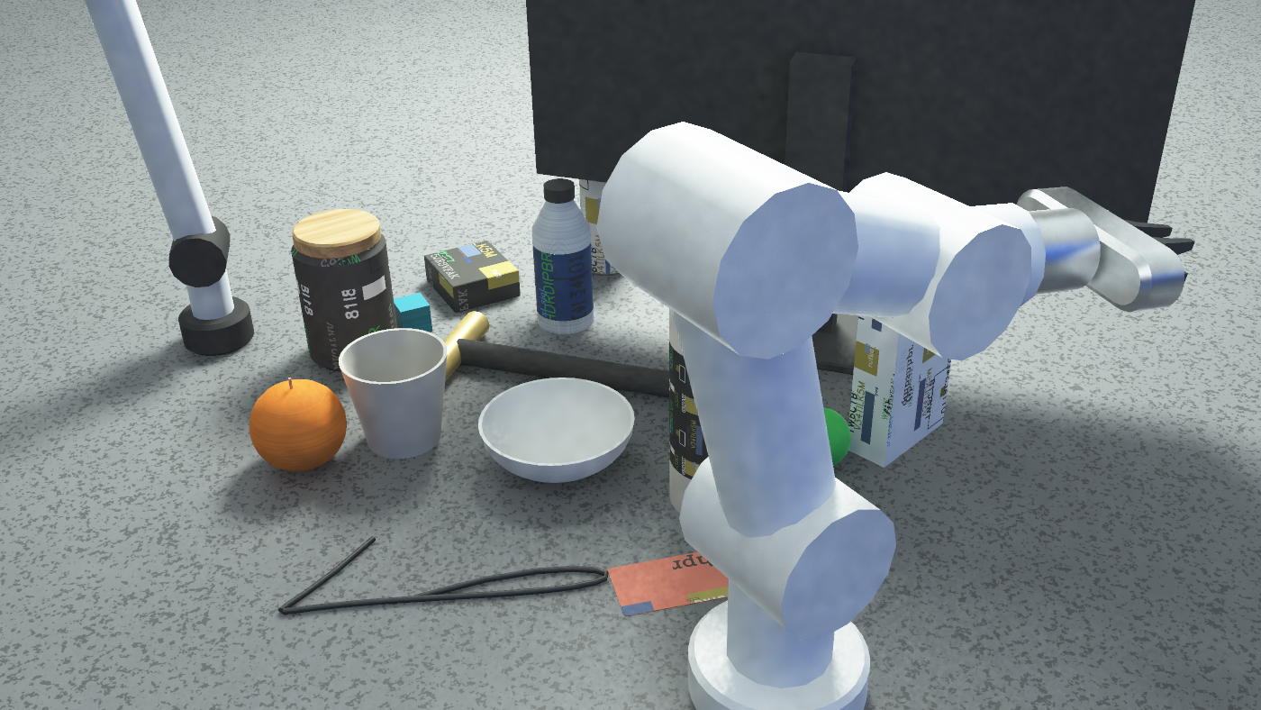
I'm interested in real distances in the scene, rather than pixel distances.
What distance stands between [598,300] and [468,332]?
0.536 feet

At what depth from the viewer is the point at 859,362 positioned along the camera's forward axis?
102.7cm

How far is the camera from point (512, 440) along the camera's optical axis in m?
1.085

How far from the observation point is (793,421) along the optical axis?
0.678 metres

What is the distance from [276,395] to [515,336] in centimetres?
28.7

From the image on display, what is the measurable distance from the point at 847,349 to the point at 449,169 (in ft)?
2.155

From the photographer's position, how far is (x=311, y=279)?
1.149 metres

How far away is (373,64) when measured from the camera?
200.1cm

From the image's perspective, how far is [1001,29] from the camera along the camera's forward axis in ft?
3.463

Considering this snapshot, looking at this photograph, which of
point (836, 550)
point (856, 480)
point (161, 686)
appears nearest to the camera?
point (836, 550)

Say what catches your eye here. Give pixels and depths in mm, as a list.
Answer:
- jar (341, 281): 1146 mm
- bottle (562, 261): 1215 mm

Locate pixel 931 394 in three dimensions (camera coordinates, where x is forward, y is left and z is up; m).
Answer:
(1.070, -0.258, -0.034)

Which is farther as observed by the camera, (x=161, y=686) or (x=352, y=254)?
(x=352, y=254)

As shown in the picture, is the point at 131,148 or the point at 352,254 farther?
the point at 131,148

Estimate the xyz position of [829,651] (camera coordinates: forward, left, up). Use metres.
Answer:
(0.807, -0.128, -0.192)

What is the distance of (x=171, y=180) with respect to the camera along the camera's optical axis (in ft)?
3.760

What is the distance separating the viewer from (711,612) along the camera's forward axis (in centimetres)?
85.9

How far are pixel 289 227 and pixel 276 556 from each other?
0.611 metres
